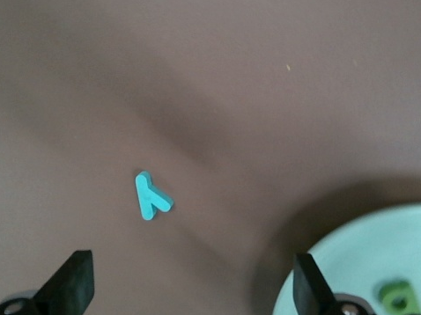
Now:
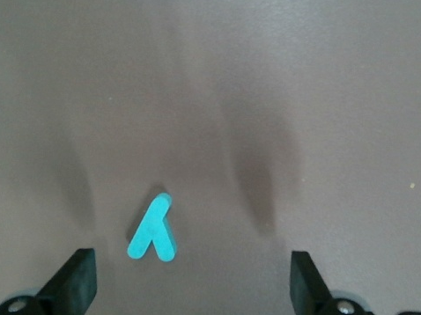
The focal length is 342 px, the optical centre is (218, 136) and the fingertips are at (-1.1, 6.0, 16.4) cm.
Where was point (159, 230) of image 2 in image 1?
[152, 195]
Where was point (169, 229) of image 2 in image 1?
[158, 192]
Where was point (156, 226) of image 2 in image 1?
[148, 194]
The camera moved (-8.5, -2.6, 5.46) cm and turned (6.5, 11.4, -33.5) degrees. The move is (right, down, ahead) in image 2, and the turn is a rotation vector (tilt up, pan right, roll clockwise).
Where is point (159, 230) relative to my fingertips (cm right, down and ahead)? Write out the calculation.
Same point in image 1: (152, 195)
Lens distortion: small
Without the rotation = (152, 195) rotated by (-6.5, -11.4, 33.5) degrees = (43, 168)
Shift in x = 43 - 159 = -116 px
Pixels from centre = 43 - 218 = -175 px
Depth = (focal length * move right - pixels from centre * move ahead) / shift = (342 * (-8.5) - (-175) * 5.46) / (-116) = (-2907 - (-955.5)) / (-116) = -1951.5 / (-116) = 16.8 cm
Right of the camera = (x - centre x) * depth / focal length = (159 - 218) * 16.8 / 342 = -2.9 cm
Down from the camera = (y - centre y) * depth / focal length = (230 - 136) * 16.8 / 342 = 4.6 cm
From the fingertips = (right, down, depth) - fingertips = (-2.9, 4.6, 16.8) - (-1.1, 6.0, 16.4) = (-1.8, -1.4, 0.4) cm
Would closing now pinch that exact spot? maybe
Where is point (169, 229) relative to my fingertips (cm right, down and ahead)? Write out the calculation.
Same point in image 1: (158, 192)
Lens distortion: small
Without the rotation = (158, 192) rotated by (-6.5, -11.4, 33.5) degrees = (51, 169)
Shift in x = 51 - 169 = -118 px
Pixels from centre = 51 - 218 = -167 px
Depth = (focal length * move right - pixels from centre * move ahead) / shift = (342 * (-8.5) - (-167) * 5.46) / (-118) = (-2907 - (-911.82)) / (-118) = -1995.18 / (-118) = 16.9 cm
Right of the camera = (x - centre x) * depth / focal length = (169 - 218) * 16.9 / 342 = -2.4 cm
Down from the camera = (y - centre y) * depth / focal length = (229 - 136) * 16.9 / 342 = 4.6 cm
From the fingertips = (right, down, depth) - fingertips = (-2.4, 4.6, 16.9) - (-1.1, 6.0, 16.4) = (-1.3, -1.4, 0.5) cm
Would closing now pinch that exact spot? maybe
